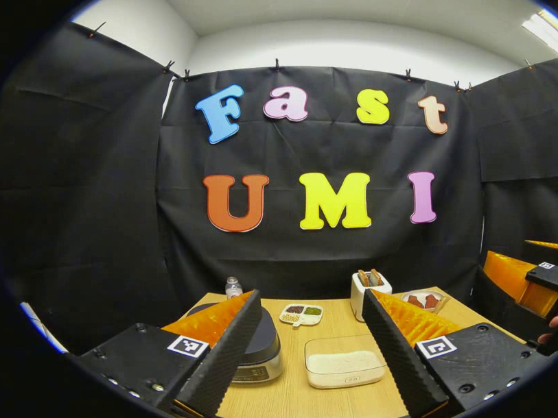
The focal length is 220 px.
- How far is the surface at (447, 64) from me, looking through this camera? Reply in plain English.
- The range from the camera to the surface at (447, 64) is 0.925 meters.
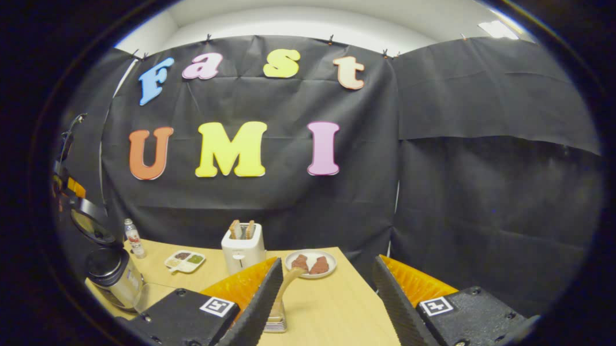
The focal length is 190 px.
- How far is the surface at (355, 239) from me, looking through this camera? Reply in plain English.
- The range from the camera to the surface at (355, 239) is 0.987 meters.
